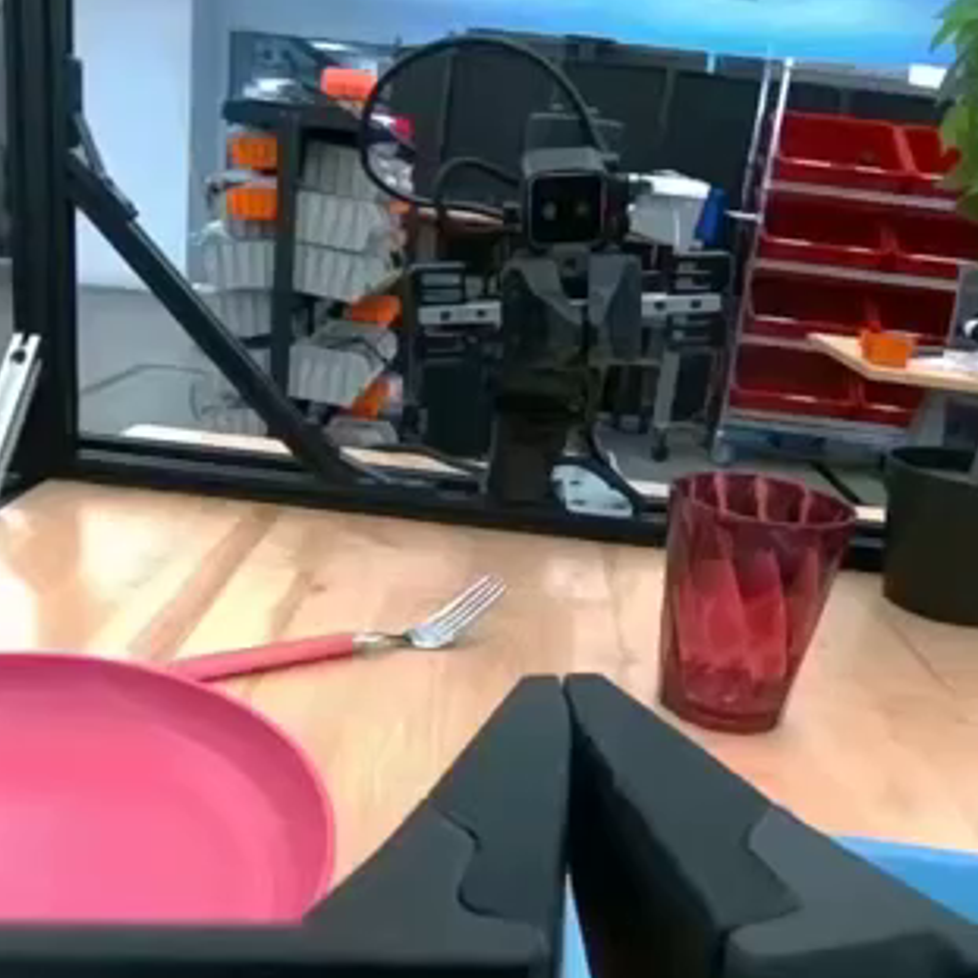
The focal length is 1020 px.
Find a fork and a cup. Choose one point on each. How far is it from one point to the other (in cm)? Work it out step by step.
Fork: at (435, 633), depth: about 55.6 cm
Cup: at (756, 529), depth: about 45.3 cm
Difference across the image: about 15.5 cm
Depth difference = 55.6 - 45.3 = 10.3 cm
Straight-line distance = sqrt(difference across the image^2 + depth difference^2) = sqrt(15.5^2 + 10.3^2) = 18.6 cm
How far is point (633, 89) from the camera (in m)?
4.065
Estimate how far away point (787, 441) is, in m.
4.062
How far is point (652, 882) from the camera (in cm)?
7.1
